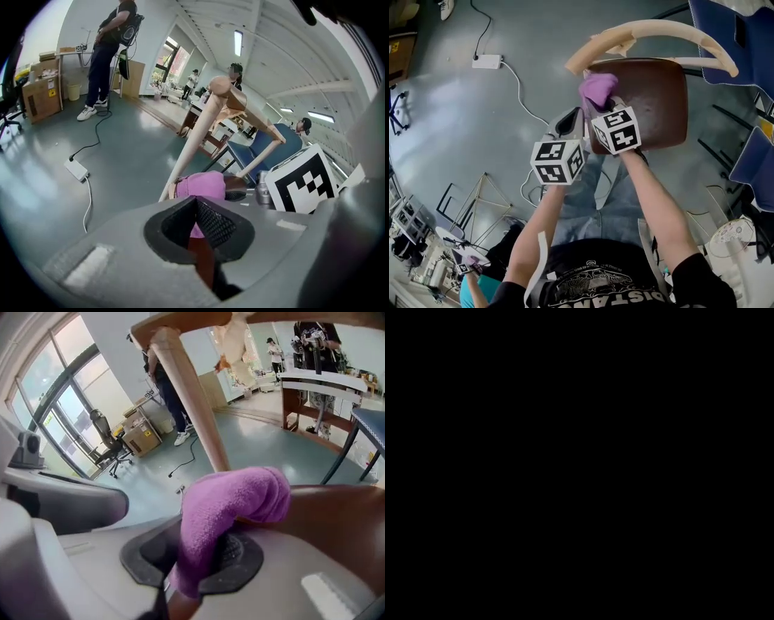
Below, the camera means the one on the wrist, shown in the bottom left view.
What's the z-distance of the purple fleece cloth @ (x=231, y=497) from the camera? Reply in plain English.
Answer:
Around 6.5 centimeters.
Depth estimate for the point at (x=149, y=472), please. Reply in plain English.
Answer:
124.3 centimeters from the camera.
Please identify which of the point at (x=168, y=435) and the point at (x=242, y=508) is nearest the camera. Reply in plain English.
Answer:
Pretty sure it's the point at (x=242, y=508).
How far from the camera would you say the point at (x=188, y=380) is? Reply in plain English.
Answer:
I'd estimate 8.6 centimeters.
Depth to the point at (x=172, y=470), please. Reply in plain English.
Answer:
106.1 centimeters.
